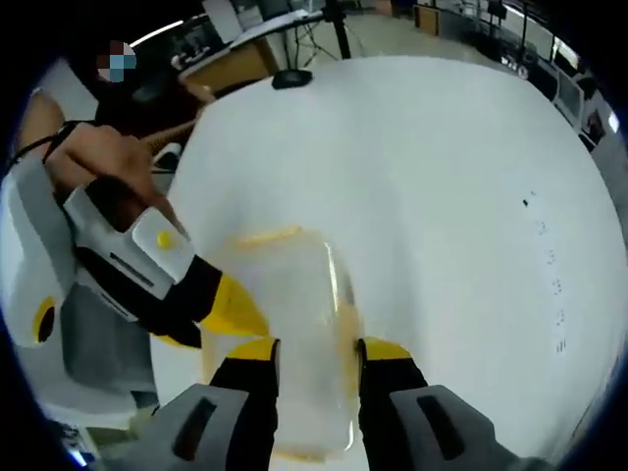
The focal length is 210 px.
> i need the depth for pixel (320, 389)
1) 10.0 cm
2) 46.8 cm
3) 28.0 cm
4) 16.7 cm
4
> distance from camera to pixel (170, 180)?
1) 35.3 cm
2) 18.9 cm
1
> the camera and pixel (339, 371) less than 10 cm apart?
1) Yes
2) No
2
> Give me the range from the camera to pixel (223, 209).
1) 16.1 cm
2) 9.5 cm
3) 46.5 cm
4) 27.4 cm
4
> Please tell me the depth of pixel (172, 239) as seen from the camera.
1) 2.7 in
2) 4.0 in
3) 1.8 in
1
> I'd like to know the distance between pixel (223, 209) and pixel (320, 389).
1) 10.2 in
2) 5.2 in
1
